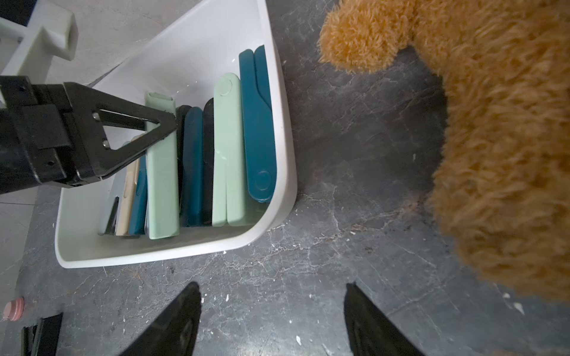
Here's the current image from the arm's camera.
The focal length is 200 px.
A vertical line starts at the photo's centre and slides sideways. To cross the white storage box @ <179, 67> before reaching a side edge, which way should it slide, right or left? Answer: left
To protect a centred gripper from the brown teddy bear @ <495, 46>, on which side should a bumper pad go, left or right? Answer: right
